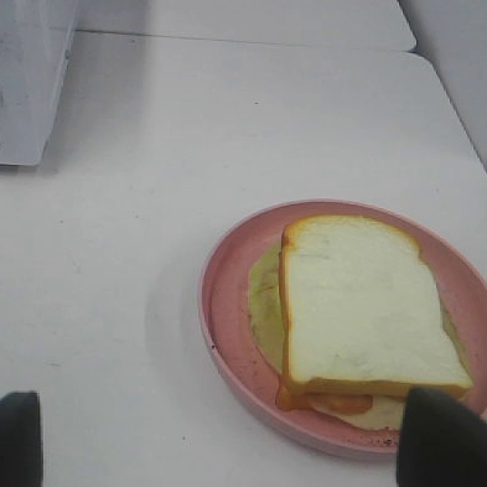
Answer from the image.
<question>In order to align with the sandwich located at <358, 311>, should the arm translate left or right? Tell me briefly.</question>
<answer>Right!</answer>
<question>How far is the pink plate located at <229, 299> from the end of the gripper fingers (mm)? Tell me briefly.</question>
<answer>The pink plate located at <229, 299> is 316 mm away.</answer>
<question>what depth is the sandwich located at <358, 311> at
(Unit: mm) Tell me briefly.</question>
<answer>Somewhere near 386 mm.</answer>
